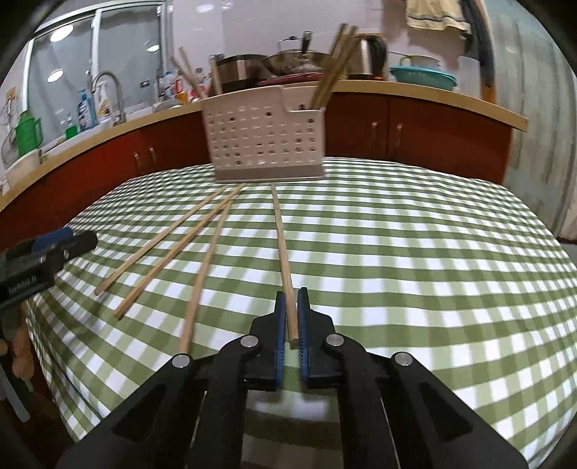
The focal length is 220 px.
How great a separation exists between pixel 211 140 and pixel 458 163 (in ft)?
1.98

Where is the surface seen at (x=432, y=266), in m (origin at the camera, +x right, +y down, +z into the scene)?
(0.118, 0.019, 0.157)

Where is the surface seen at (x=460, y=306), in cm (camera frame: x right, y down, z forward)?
(12.1, 4.5, 11.9)

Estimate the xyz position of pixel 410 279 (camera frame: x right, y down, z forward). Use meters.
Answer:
(0.091, 0.028, 0.148)

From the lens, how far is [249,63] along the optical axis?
799mm

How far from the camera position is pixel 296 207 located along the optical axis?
10.06 inches

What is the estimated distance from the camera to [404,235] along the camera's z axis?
195 millimetres

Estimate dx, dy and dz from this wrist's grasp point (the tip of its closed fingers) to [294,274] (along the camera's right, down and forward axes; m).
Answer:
(0.002, -0.013, 0.037)

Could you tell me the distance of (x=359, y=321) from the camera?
4.87 inches

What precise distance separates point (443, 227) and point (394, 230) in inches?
2.56

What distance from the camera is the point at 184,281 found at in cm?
16.4

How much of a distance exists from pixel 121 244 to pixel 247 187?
0.654ft

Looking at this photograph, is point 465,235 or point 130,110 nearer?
point 465,235

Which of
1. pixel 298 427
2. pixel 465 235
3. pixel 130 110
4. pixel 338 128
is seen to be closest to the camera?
pixel 298 427

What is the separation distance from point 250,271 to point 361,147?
23.09 inches

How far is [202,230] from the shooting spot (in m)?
0.23

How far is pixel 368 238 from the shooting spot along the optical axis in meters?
0.20

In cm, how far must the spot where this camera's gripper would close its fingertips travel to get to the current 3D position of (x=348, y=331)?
3.7

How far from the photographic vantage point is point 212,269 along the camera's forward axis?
0.17 meters

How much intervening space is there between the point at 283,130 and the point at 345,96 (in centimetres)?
40.4

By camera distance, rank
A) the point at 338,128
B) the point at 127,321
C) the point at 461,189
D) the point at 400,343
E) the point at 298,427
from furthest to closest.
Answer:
the point at 338,128
the point at 461,189
the point at 127,321
the point at 400,343
the point at 298,427

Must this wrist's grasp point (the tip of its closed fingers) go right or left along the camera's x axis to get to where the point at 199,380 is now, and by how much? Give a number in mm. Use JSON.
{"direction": "left", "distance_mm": 32}

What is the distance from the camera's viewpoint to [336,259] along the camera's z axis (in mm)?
176

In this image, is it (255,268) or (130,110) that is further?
(130,110)

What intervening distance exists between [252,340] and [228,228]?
0.555 feet

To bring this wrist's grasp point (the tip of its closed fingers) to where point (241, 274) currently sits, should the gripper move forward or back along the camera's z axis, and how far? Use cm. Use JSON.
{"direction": "forward", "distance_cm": 3.9}

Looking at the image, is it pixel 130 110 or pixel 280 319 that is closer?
pixel 280 319
